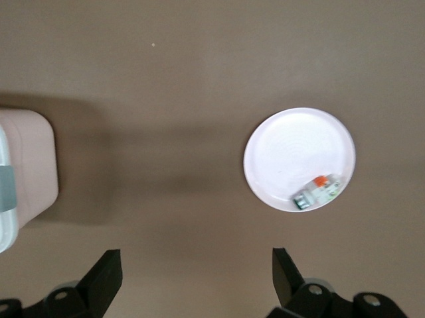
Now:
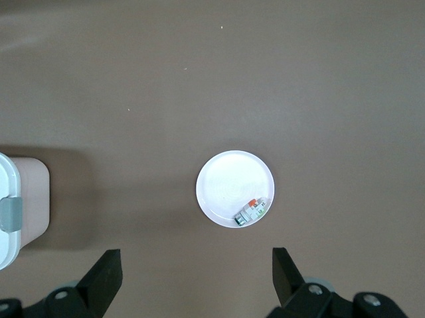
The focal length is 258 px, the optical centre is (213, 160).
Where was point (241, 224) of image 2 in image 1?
[302, 208]
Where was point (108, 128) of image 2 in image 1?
[126, 70]
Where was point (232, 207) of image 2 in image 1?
[290, 184]
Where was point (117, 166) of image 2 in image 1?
[138, 124]
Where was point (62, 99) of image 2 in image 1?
[62, 26]
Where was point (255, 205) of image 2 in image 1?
[326, 185]
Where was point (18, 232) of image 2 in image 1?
[14, 211]
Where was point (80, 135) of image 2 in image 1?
[88, 80]
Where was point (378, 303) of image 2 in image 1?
on the gripper
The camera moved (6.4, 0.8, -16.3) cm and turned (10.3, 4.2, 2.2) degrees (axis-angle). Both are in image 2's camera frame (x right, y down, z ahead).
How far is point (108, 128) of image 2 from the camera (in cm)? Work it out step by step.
In image 1: (126, 70)
Lens distortion: small
Corrected for the turn = (126, 70) rotated by (-10.3, -4.2, -2.2) degrees = (106, 121)
Parallax in y = 121 − 128 = -7 px, too small to triangulate
Depth ≈ 61.7 cm
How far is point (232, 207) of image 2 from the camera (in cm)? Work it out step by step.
In image 1: (290, 184)
Lens distortion: small
Corrected for the turn = (290, 184) rotated by (-10.3, -4.2, -2.2) degrees = (274, 228)
Parallax in x = 274 − 232 = 42 px
Pixels from centre = 274 − 213 = 61 px
Depth = (focal length × move right − pixels from centre × move ahead) ÷ parallax = (258 × 6.4 − 61 × (-16.3)) ÷ 42 = (1651.2 − (-994.3)) ÷ 42 = 2645.5 ÷ 42 = 63.0 cm
